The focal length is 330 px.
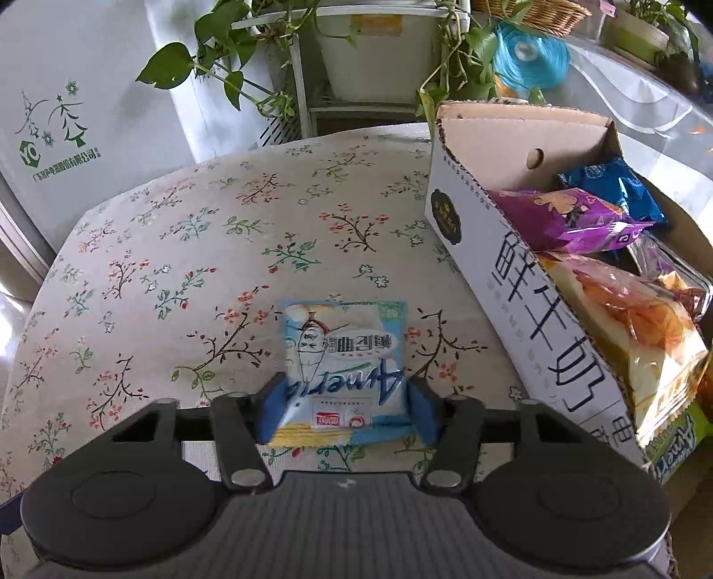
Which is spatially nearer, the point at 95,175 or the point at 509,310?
the point at 509,310

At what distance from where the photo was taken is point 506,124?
0.179 metres

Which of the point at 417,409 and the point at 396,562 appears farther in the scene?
the point at 417,409

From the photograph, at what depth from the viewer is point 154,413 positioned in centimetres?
7.8

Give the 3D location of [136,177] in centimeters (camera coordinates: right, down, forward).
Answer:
(-27.9, -16.9, 35.1)

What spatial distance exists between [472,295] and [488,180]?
0.090 metres

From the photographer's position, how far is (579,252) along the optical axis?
141mm

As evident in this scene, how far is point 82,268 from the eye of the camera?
25.1cm

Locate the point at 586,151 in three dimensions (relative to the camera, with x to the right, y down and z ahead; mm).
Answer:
(209, -134, 210)

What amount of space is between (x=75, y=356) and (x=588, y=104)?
2.001 feet

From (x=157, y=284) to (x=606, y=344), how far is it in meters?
0.275

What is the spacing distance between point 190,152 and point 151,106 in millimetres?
77

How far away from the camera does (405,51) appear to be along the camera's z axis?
408 mm

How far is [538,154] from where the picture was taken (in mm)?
207

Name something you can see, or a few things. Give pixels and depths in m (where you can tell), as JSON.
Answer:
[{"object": "orange-filled clear bag", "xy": [633, 325]}, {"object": "purple bag", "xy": [566, 218], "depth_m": 0.131}, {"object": "cardboard box", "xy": [513, 285], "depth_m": 0.144}, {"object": "pale blue snack packet", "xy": [343, 352], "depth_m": 0.133}, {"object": "blue bag", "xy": [615, 187], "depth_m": 0.172}]

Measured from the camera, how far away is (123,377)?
0.175 metres

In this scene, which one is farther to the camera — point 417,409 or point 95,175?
point 95,175

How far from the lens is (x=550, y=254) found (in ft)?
0.460
